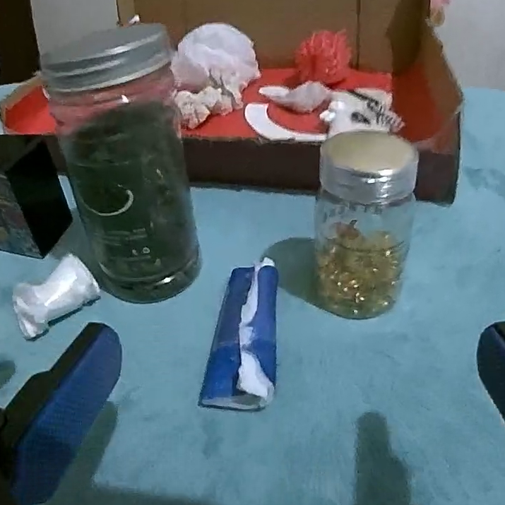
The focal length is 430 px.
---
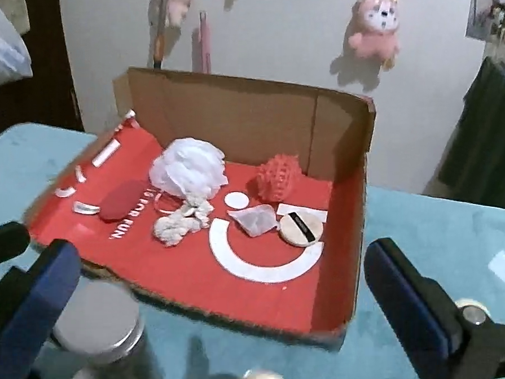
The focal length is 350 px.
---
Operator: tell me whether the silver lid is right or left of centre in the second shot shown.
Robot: left
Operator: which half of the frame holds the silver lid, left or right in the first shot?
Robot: right
